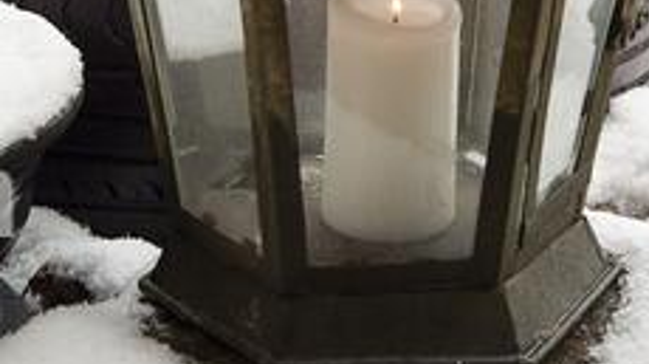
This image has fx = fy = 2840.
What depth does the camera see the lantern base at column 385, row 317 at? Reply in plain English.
The z-distance from the camera to the lantern base at column 385, row 317 is 135 centimeters.
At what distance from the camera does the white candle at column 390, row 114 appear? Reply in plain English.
The distance from the camera to the white candle at column 390, row 114 is 134 centimeters.
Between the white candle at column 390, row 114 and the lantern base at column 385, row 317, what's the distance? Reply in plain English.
The white candle at column 390, row 114 and the lantern base at column 385, row 317 sit about 10 centimeters from each other.
